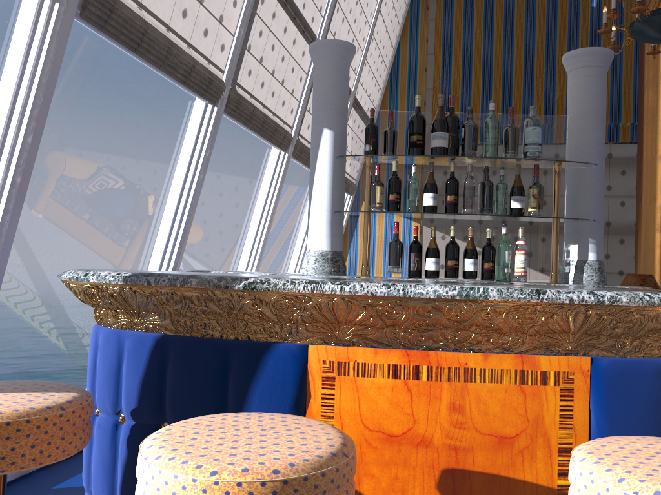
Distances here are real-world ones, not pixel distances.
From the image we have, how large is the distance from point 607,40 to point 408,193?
6.23 metres

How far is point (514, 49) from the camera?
303 inches

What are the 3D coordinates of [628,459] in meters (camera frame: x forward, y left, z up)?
(0.98, -0.49, -0.35)

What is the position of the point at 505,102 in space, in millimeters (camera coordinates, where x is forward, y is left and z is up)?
(7692, -2188, 2029)

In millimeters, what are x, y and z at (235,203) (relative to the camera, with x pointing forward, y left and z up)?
(27210, 5081, 2360)

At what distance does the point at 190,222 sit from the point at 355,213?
164 centimetres

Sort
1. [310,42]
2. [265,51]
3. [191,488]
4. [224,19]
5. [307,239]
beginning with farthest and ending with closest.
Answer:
[310,42], [265,51], [224,19], [307,239], [191,488]

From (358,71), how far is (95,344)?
5665 millimetres

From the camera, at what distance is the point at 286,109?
500cm

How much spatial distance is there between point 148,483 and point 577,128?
253cm

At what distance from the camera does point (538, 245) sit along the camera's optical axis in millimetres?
2755

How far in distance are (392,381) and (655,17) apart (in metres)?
4.21

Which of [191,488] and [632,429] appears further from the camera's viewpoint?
[632,429]

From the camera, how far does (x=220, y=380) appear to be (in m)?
1.48

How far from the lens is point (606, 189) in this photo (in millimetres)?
7526

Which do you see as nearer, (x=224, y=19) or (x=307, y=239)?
(x=307, y=239)

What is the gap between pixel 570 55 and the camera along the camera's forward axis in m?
2.78

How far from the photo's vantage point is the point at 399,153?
2788 mm

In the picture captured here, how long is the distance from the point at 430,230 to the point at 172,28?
5.92ft

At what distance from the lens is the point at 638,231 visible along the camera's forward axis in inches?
234

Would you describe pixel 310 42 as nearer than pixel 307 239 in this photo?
No

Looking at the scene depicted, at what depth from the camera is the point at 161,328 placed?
5.09 ft

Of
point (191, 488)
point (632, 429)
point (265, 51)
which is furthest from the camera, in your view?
point (265, 51)
